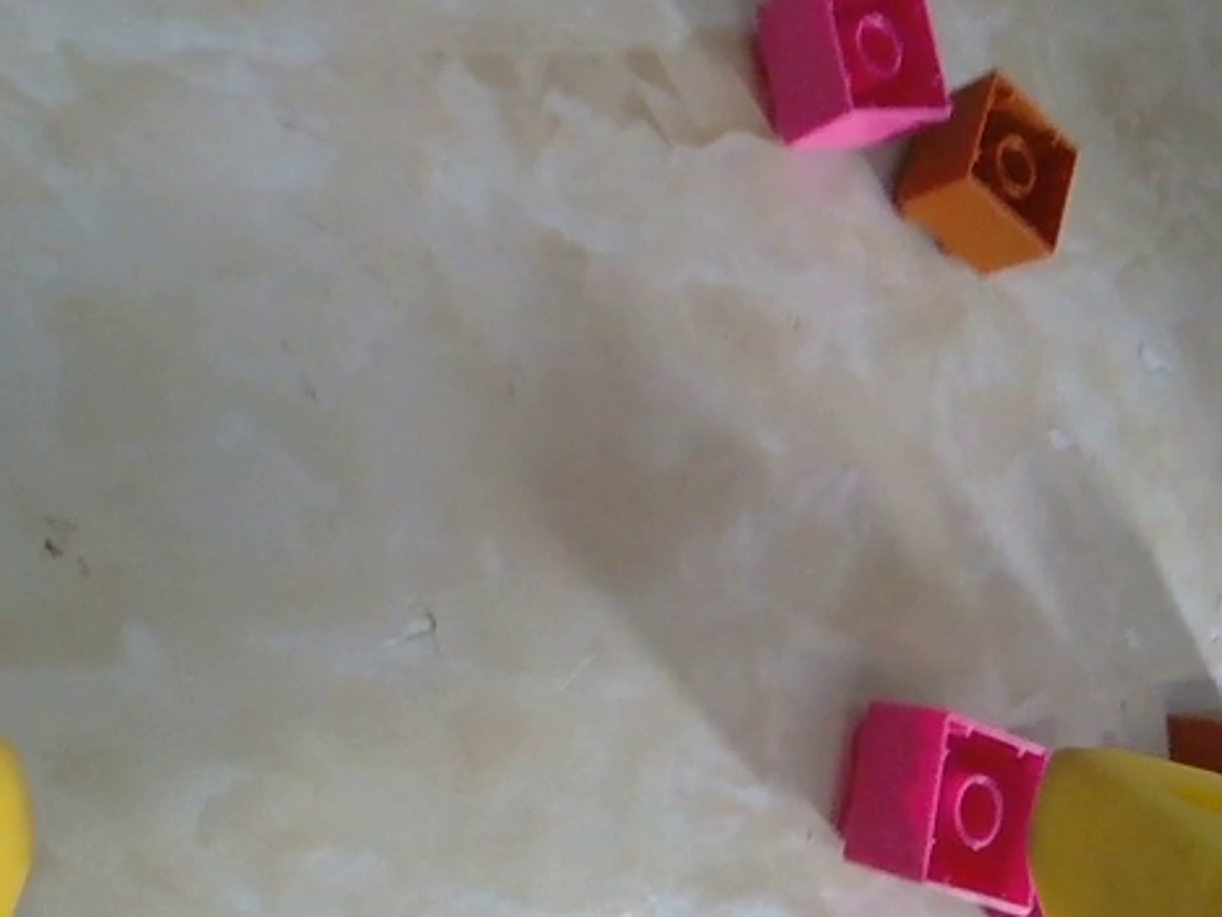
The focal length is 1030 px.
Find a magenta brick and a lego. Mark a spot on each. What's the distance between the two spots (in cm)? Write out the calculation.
Magenta brick: pixel (941, 785), depth ≈ 19.4 cm
Lego: pixel (847, 53), depth ≈ 21.1 cm
Gap in the image plane ≈ 14.6 cm
Depth gap = 21.1 - 19.4 = 1.7 cm
Straight-line distance = sqrt(gap in the image plane^2 + depth gap^2) = sqrt(14.6^2 + 1.7^2) = 14.7 cm
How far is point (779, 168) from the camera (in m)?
0.224
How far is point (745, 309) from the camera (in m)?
0.213
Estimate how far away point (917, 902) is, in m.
0.213
